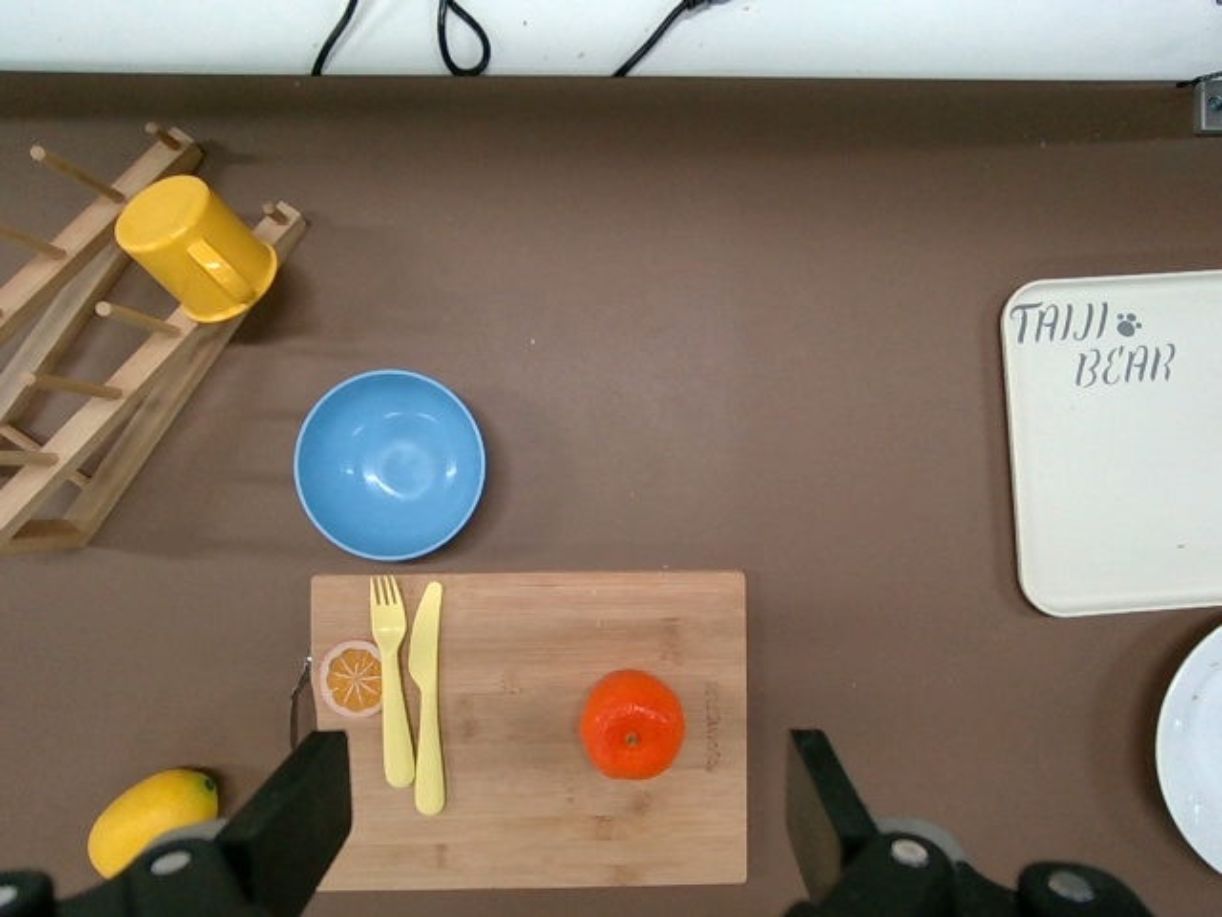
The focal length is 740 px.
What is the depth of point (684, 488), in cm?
57.3
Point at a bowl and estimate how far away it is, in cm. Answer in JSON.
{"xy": [388, 459], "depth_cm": 55.3}
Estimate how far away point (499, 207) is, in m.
0.575
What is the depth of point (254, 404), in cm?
56.7
